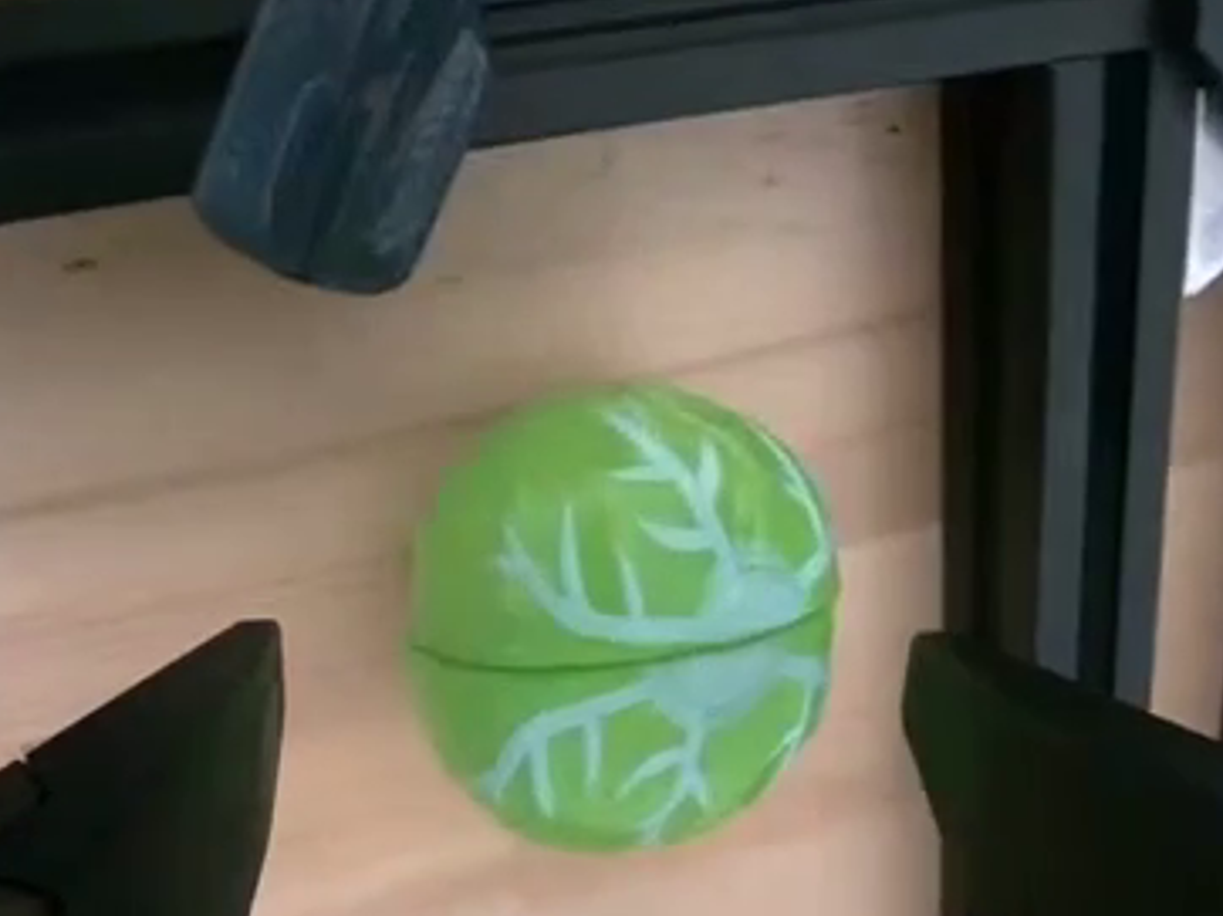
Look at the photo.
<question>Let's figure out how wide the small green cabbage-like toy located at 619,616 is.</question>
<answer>The small green cabbage-like toy located at 619,616: about 46mm.</answer>
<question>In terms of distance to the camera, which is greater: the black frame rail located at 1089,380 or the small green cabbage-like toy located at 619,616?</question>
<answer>The black frame rail is more distant.</answer>
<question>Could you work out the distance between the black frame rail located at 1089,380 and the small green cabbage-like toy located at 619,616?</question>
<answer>Somewhere around 83mm.</answer>
